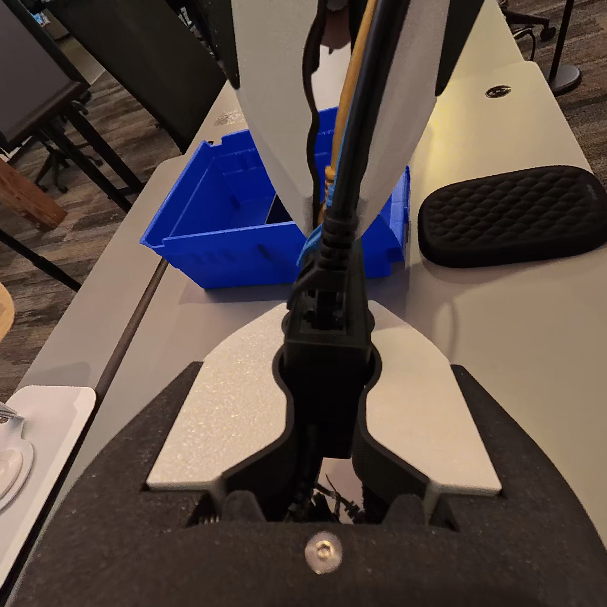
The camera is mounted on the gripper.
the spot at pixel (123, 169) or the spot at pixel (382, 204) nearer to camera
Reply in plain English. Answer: Of the spot at pixel (123, 169) and the spot at pixel (382, 204), the shallower in depth is the spot at pixel (382, 204).
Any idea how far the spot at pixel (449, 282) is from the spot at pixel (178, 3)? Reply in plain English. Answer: Straight-line distance, the spot at pixel (449, 282) to the spot at pixel (178, 3): 4720 mm.
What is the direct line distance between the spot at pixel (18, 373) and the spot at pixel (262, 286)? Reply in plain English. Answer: The 3D distance between the spot at pixel (18, 373) and the spot at pixel (262, 286) comes to 2023 mm.
